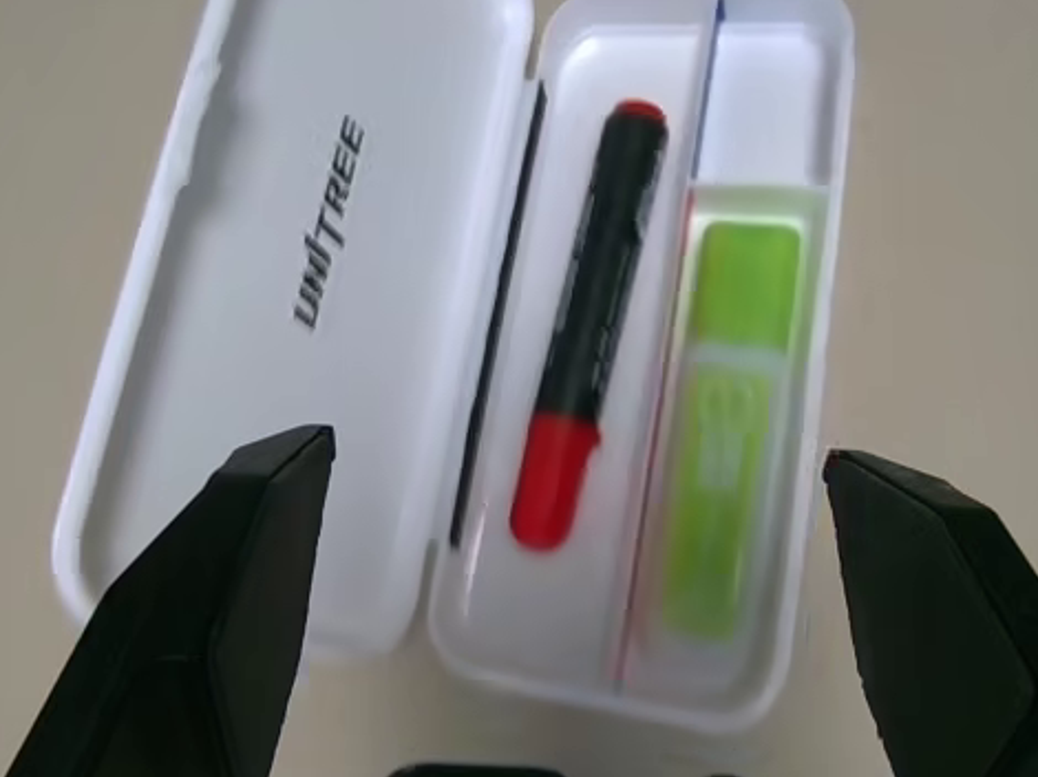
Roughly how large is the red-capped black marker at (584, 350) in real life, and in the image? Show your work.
Real span ≈ 12.2 cm
Opposite edges: (536, 547), (646, 101)
Apparent span = √((646 − 536)² + (547 − 101)²) = 459 px
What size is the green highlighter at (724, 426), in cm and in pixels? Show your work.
Real span ≈ 10.5 cm
Opposite edges: (695, 636), (754, 223)
Apparent span = √((754 − 695)² + (636 − 223)²) = 417 px
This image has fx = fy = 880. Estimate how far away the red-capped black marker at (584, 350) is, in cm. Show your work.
Depth = focal length × real span ÷ apparent span = 880 × 12.2 ÷ 459 = 23.4 cm
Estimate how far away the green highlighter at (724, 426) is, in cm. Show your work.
Depth = focal length × real span ÷ apparent span = 880 × 10.5 ÷ 417 = 22.2 cm
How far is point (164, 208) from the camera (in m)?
0.168
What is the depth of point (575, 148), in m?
0.243
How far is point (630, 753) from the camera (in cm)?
19.9
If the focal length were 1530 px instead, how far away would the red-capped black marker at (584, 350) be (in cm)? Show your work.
Depth = focal length × real span ÷ apparent span = 1530 × 12.2 ÷ 459 = 40.7 cm
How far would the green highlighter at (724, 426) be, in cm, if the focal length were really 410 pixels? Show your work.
Depth = focal length × real span ÷ apparent span = 410 × 10.5 ÷ 417 = 10.3 cm
